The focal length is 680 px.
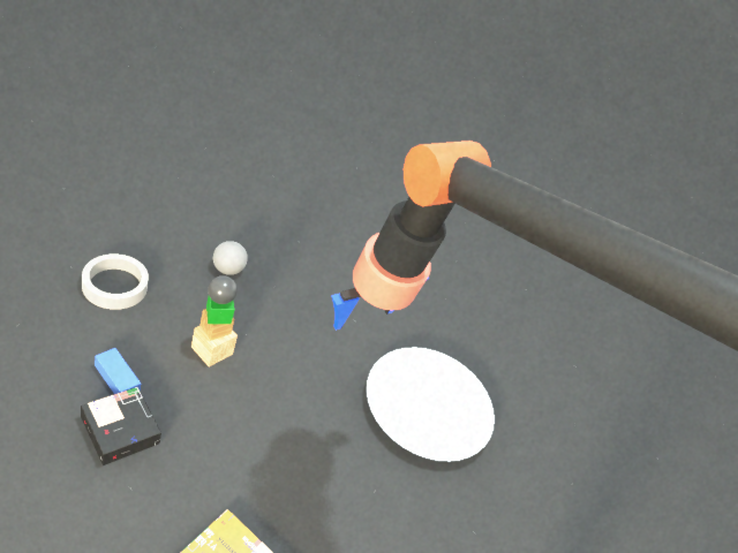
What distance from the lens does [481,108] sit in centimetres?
186.7

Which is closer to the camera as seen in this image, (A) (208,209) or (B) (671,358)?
(A) (208,209)

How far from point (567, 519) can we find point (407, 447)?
0.263 m

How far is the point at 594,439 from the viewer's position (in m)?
1.131

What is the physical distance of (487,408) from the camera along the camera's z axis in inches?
42.61

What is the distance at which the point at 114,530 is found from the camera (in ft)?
2.651

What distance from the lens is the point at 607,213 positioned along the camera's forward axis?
166.4 cm

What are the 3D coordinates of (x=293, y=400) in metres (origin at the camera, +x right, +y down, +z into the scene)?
(-0.112, 0.184, 1.012)

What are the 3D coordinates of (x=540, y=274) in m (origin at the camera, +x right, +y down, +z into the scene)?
(0.354, -0.004, 1.410)

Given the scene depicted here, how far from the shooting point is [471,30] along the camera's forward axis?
224.9 cm

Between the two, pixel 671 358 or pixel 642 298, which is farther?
pixel 671 358

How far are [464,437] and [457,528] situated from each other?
0.481 feet

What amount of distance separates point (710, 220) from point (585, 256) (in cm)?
150.0

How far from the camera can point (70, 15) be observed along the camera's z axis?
1.593 metres

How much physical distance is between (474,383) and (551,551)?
10.87 inches

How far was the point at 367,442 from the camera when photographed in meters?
0.997

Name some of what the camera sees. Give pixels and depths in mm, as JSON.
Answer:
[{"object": "box", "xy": [120, 425], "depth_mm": 874}, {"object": "cube", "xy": [219, 312], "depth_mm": 954}]

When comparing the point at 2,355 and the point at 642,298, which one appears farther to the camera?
the point at 2,355
